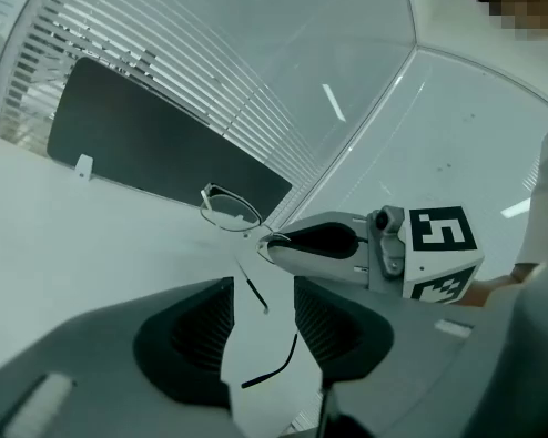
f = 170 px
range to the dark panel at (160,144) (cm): 33
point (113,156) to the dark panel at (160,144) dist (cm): 12
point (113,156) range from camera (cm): 28
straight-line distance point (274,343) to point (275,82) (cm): 73
